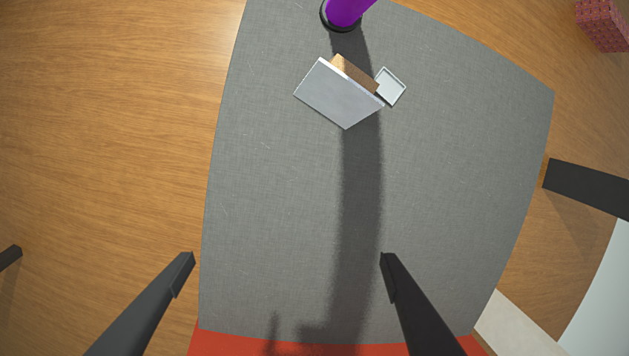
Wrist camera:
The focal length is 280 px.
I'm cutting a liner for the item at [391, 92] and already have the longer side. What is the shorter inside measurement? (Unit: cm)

5

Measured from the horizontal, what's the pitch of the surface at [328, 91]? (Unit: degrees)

66

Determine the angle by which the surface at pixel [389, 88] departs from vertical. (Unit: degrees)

90

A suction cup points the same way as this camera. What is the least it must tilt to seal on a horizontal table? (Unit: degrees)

16

